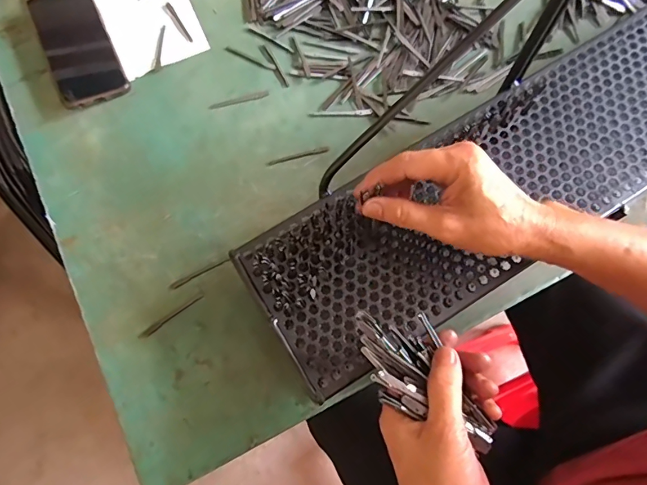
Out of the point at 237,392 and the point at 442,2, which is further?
the point at 442,2

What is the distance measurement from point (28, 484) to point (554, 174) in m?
1.160

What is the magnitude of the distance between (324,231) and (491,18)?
201 millimetres

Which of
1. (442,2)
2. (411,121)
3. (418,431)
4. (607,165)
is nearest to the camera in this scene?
(418,431)

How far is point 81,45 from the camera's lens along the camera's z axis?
0.501 meters

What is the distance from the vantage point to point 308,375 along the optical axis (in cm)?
33.6

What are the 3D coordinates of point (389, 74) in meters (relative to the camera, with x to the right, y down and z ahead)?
(0.075, -0.192, 0.490)

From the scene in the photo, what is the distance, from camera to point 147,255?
1.455ft

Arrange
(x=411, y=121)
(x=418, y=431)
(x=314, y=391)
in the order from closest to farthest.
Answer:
(x=418, y=431), (x=314, y=391), (x=411, y=121)

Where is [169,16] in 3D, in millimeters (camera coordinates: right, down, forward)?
(-189, -279, 525)

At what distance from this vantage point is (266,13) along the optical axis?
0.520m

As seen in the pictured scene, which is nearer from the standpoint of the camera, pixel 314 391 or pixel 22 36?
pixel 314 391

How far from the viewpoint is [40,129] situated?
49.1cm

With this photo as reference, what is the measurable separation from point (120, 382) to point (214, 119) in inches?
11.50

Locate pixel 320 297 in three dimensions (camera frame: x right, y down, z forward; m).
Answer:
(-0.003, 0.046, 0.353)

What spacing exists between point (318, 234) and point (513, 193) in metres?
0.156

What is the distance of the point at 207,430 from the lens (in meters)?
0.392

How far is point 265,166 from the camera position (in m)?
0.466

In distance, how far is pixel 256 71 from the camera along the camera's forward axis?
0.504 m

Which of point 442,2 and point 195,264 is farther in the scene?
point 442,2

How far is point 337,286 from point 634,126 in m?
0.306

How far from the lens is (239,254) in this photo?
37.2cm

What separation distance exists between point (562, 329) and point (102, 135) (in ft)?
1.852
